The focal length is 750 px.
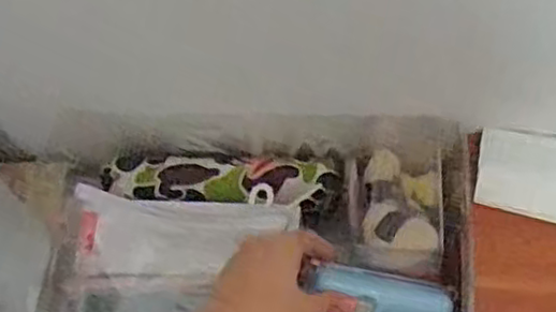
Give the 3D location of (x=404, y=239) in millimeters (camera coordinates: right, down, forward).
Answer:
(90, 59, 523)

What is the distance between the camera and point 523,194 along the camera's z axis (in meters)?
0.52

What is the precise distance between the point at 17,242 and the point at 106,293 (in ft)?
0.27

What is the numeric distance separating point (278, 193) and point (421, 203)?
11.8 cm

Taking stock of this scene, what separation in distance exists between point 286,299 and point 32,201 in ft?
0.72

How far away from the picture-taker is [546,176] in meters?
0.52

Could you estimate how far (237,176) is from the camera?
1.891 ft

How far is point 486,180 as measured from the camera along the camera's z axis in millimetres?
524

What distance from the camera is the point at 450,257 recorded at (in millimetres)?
515

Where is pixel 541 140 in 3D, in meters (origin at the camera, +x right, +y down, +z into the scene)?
(0.193, -0.011, 0.531)

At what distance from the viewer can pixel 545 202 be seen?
1.686ft

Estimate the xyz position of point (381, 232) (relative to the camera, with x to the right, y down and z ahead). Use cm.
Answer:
(7.5, 5.5, 53.0)

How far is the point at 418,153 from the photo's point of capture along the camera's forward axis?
23.10 inches

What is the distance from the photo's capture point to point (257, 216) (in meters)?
0.54

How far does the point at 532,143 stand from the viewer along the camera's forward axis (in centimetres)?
53.2
